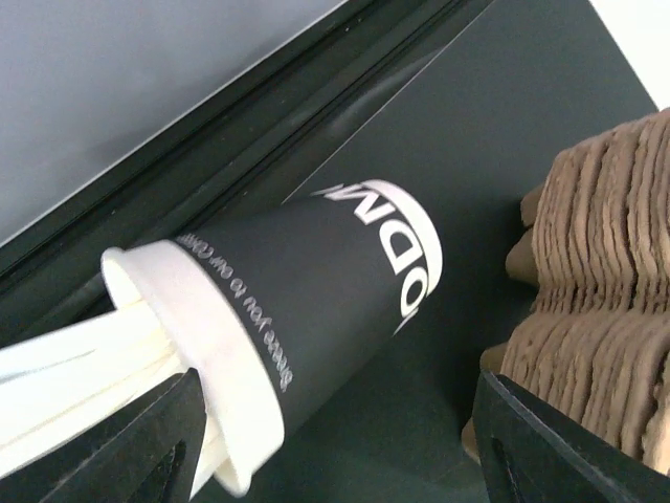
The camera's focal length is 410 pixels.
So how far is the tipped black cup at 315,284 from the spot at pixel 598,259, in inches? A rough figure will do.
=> ~6 inches.
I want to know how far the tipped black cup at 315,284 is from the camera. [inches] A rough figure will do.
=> ~5 inches.
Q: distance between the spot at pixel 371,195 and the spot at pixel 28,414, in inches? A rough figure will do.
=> ~6 inches.
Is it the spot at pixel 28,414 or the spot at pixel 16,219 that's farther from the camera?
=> The spot at pixel 16,219.
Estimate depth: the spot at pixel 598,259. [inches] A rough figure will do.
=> ~8 inches.
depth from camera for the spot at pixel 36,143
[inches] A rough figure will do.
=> ~6 inches.
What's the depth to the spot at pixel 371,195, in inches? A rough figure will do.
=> ~6 inches.
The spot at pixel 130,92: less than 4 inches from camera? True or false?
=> False.
